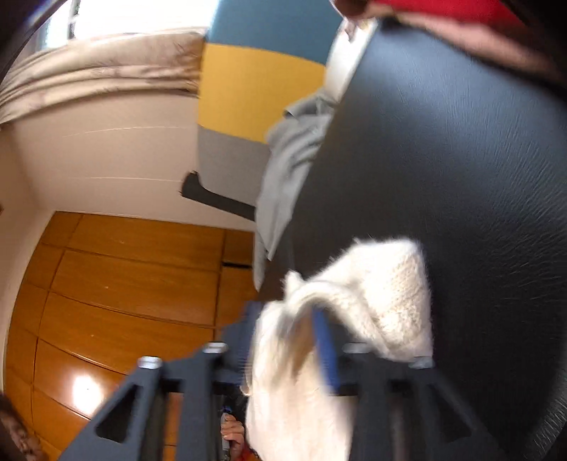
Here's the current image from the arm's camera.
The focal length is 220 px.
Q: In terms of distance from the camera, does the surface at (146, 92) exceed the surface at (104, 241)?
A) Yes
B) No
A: B) No
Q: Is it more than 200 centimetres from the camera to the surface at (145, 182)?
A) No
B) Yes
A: A) No
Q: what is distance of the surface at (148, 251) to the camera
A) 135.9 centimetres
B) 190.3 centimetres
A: A) 135.9 centimetres
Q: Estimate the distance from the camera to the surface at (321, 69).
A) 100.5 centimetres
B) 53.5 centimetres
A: B) 53.5 centimetres
